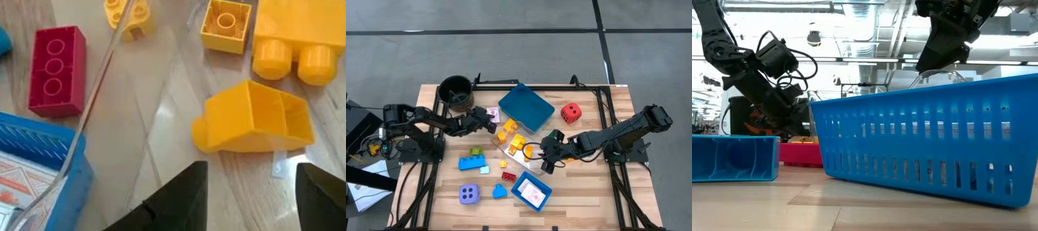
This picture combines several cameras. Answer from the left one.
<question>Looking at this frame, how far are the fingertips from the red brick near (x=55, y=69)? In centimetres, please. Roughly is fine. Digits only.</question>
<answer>21</answer>
